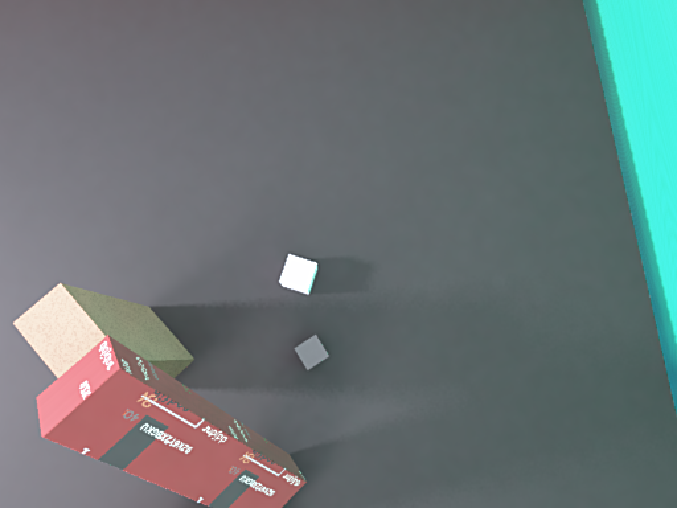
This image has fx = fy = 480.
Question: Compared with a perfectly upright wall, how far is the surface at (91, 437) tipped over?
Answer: 39 deg

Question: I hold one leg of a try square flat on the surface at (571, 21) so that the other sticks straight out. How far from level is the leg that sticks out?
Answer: 90 deg

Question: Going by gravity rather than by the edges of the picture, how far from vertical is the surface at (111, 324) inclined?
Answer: 0 deg

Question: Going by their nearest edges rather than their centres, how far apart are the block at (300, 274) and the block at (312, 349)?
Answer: 4.4 cm

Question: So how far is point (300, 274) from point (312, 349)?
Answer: 7.5 cm

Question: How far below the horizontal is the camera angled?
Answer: 78 deg

